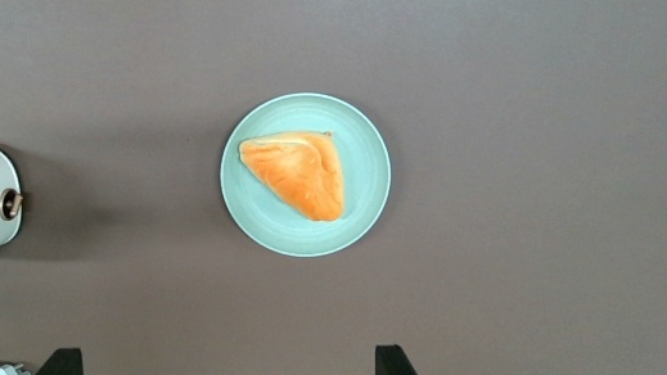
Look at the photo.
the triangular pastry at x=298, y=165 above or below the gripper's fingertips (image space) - Above.
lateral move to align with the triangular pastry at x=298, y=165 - 0.045m to the right.
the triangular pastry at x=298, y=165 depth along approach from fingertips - 0.412m.
